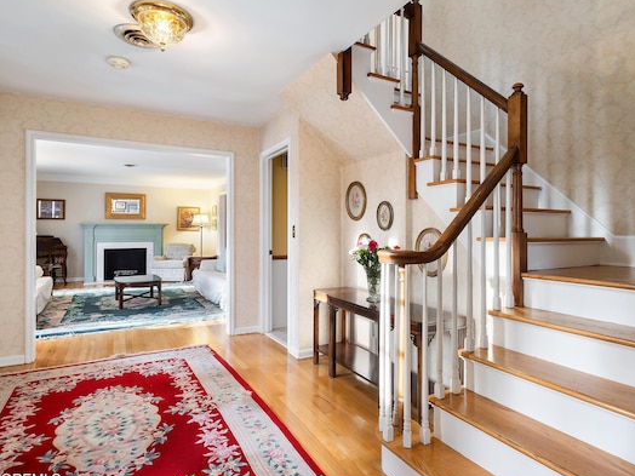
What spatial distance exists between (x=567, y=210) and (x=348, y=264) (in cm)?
198

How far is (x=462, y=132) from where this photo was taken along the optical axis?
11.6 ft

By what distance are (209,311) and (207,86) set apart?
139 inches

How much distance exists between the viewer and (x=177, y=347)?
413 cm

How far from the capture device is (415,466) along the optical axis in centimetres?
167

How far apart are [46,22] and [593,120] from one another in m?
3.65

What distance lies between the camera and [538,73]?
309 centimetres

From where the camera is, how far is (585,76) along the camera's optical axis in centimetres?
278

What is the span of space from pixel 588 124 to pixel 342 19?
6.22ft

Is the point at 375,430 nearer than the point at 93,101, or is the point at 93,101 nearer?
the point at 375,430

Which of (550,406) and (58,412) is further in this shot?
(58,412)

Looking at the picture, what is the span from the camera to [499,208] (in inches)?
84.4

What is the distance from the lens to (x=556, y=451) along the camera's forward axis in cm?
141

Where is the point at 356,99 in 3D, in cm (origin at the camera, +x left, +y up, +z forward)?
(-30, 104, 297)

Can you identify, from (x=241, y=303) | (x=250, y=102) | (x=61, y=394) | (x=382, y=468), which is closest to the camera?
(x=382, y=468)

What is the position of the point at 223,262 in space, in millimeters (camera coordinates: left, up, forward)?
(1799, -471, 7614)

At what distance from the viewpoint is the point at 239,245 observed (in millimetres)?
4648

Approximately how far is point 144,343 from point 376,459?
310 cm

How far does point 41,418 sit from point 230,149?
3.14m

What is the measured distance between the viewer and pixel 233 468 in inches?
77.7

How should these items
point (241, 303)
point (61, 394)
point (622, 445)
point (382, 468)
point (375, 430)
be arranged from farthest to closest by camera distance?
point (241, 303)
point (61, 394)
point (375, 430)
point (382, 468)
point (622, 445)

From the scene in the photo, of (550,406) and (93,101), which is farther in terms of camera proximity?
(93,101)

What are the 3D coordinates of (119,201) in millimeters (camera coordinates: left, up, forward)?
(4794, 874, 9695)
